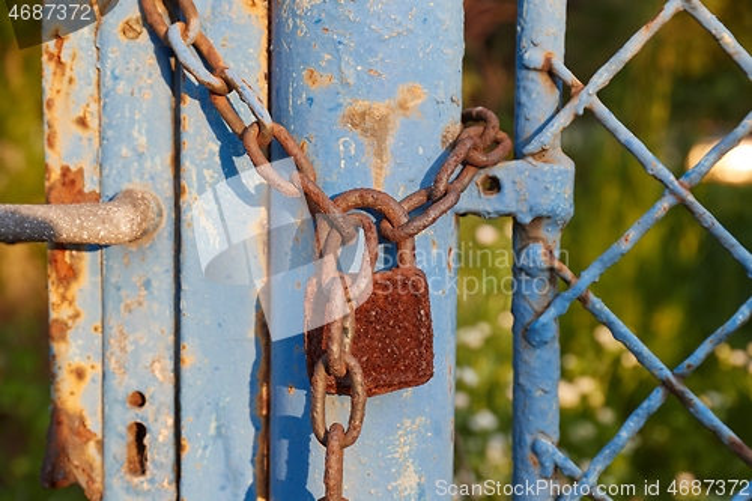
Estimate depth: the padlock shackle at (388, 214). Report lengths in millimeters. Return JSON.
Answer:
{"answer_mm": 446}
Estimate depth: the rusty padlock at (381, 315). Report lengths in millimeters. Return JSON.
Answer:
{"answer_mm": 445}
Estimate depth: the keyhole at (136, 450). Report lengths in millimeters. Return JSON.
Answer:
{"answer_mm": 489}
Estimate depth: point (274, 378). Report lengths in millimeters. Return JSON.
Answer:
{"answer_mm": 476}
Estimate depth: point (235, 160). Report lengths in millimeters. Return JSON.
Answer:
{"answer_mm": 469}
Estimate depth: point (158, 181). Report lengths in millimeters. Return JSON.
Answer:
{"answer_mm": 477}
